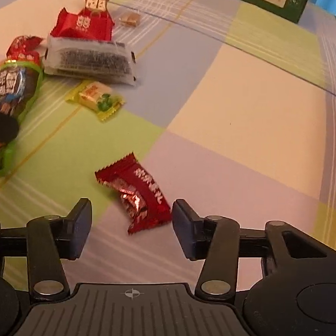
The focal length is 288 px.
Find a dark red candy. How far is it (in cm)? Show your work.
Position in the image: (138, 198)
Edge pixels: (115, 162), (154, 227)
Size in the image = sqrt((154 - 115)^2 + (227 - 162)^2) = 76 px
Real size: about 5.1 cm
Distance from the camera = focal length * real size / size in the image = 288 * 5.1 / 76 = 19.3 cm
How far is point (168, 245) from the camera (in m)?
0.171
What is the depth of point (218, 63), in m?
0.300
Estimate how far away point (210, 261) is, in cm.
6.9
